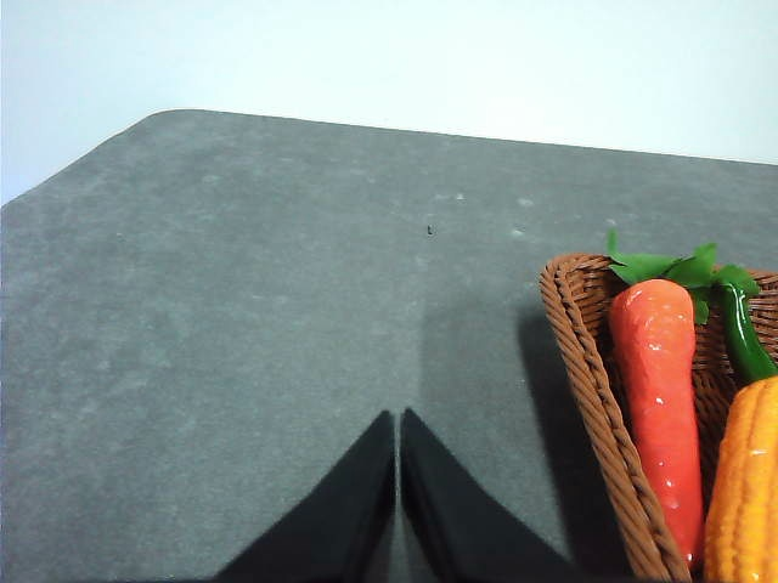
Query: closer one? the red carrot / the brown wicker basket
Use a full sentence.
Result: Of the red carrot and the brown wicker basket, the one in front from the camera's view is the red carrot.
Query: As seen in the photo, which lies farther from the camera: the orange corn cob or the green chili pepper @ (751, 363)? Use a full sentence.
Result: Of the orange corn cob and the green chili pepper @ (751, 363), the one farther from the camera is the green chili pepper.
